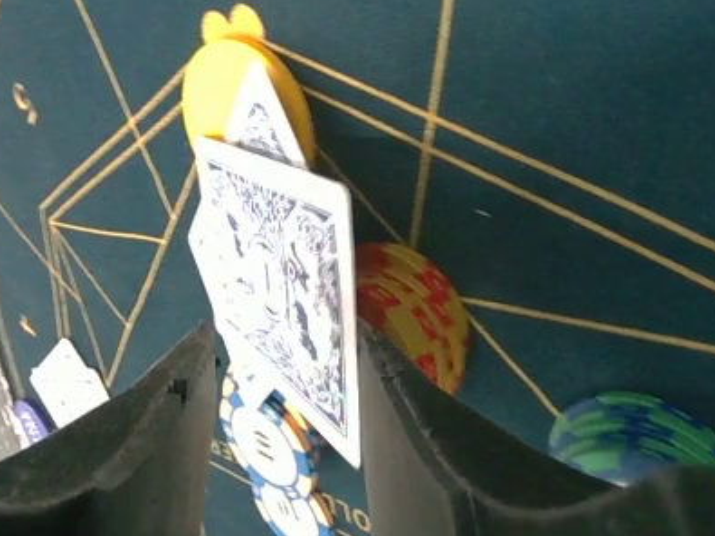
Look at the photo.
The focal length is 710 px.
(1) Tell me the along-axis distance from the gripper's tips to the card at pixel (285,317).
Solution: 1.8 cm.
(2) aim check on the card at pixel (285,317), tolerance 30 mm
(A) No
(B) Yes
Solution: (B) Yes
